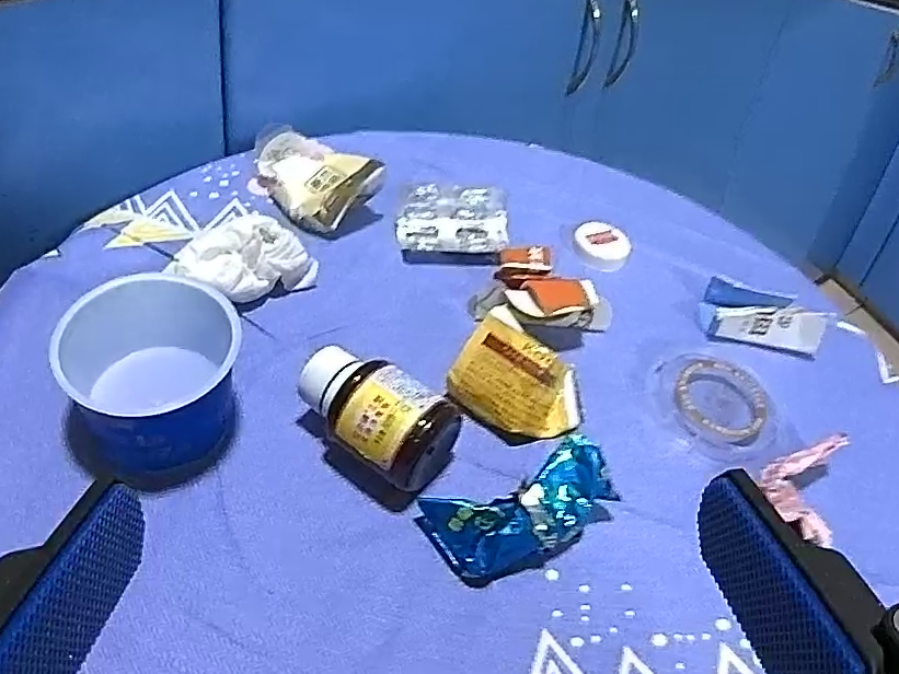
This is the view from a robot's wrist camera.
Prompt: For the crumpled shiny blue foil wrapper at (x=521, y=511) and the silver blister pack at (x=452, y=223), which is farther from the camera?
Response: silver blister pack

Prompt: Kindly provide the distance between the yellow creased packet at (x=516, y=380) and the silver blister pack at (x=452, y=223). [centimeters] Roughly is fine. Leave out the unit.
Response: 16

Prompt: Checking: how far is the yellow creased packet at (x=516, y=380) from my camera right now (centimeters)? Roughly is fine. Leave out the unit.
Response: 32

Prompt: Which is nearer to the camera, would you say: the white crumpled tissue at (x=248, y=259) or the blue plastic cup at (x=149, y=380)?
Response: blue plastic cup

